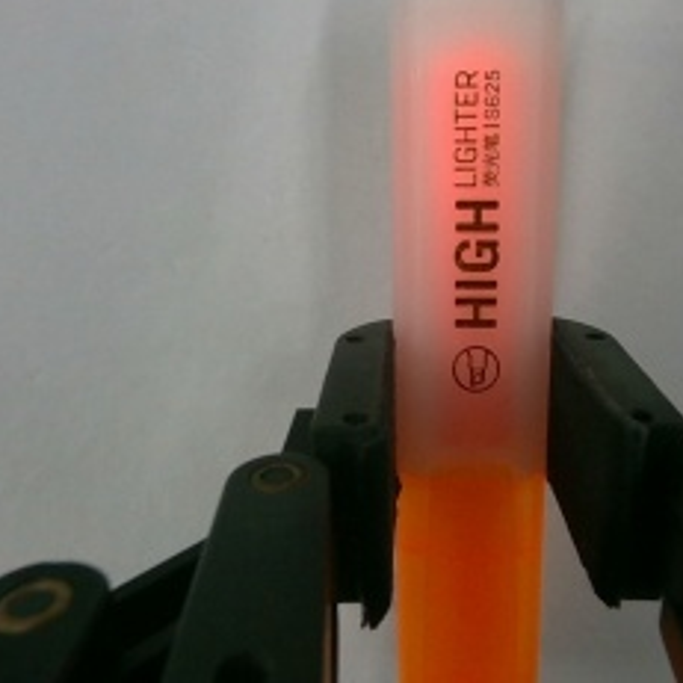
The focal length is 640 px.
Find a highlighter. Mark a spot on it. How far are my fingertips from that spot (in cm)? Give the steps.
Where the fingertips would meet: at (475, 365), depth ≈ 11.2 cm
Highlighter: at (474, 54), depth ≈ 7.3 cm
Forward = object depth − fingertip depth = 7.3 − 11.2 = -3.9 cm
Right of the fingertips ≈ -0.4 cm
Down from the fingertips ≈ -3.8 cm
Total distance = √(forward² + right² + down²) = √((-3.9)² + (-0.4)² + (-3.8)²) = 5.5 cm
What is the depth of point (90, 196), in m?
0.12
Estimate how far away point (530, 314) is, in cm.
8.0
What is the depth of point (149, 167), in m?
0.12
